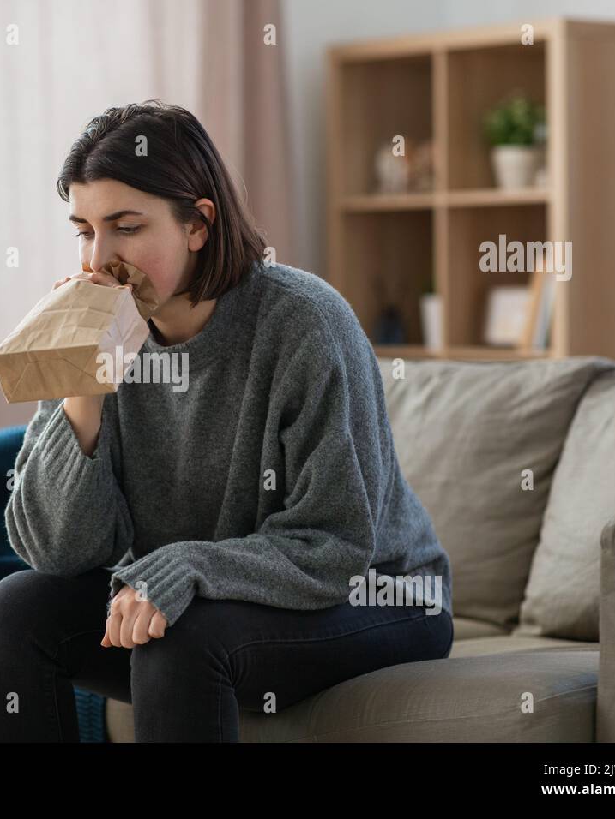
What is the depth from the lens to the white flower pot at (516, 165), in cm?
339.1
